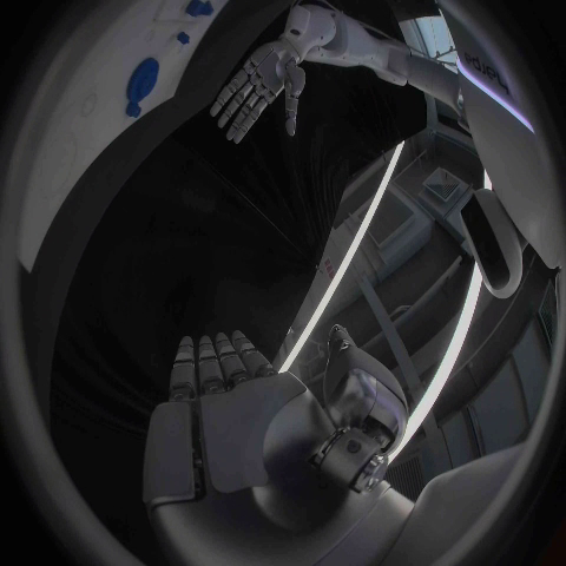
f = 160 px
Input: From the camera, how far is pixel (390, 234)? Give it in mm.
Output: 2032 millimeters
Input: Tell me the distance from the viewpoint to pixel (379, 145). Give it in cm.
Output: 108.6 centimeters
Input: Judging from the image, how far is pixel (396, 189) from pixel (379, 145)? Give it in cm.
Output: 157.4 centimeters
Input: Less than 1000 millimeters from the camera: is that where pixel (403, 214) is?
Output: No
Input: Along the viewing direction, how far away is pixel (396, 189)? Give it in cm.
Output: 213.6 centimeters
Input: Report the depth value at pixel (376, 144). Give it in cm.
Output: 108.5 centimeters
